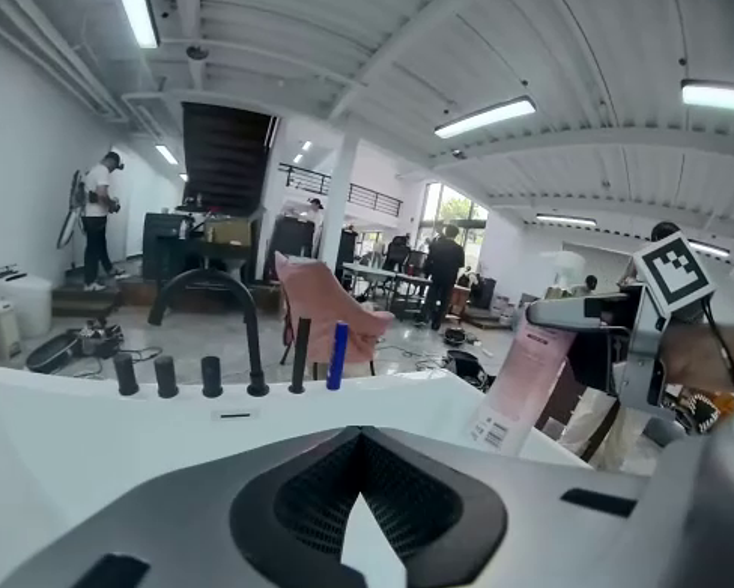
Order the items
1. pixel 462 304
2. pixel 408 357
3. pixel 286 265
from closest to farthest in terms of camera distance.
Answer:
1. pixel 286 265
2. pixel 408 357
3. pixel 462 304

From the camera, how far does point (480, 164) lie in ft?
11.58

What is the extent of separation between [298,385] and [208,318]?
2.44 metres

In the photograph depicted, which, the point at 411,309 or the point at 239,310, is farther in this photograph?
the point at 411,309

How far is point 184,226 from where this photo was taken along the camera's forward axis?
7.344ft

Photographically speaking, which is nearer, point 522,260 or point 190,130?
point 190,130

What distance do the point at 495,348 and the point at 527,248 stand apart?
3.74m

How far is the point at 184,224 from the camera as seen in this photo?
2239 mm

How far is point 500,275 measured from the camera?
6026 mm

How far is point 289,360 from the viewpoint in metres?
1.82

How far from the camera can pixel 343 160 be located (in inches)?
121.26

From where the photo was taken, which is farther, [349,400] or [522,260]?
[522,260]

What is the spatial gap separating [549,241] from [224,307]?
731.4 centimetres

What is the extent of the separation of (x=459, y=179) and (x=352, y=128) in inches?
93.25

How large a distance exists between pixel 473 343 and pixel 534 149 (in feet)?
9.56

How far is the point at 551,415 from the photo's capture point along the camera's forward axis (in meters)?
1.29

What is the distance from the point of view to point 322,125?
282.1 cm

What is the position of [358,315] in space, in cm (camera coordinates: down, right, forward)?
(12.0, -4.7, 128.4)

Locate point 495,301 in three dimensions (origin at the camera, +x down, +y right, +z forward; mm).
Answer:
(171, 3583, 5890)

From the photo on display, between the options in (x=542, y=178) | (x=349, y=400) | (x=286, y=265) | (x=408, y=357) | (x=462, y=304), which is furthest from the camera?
(x=462, y=304)

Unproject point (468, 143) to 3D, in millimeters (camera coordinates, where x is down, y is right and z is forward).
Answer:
(-2305, 1545, 3007)

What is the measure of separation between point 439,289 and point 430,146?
7.913 feet

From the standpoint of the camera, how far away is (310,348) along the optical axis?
128.3cm
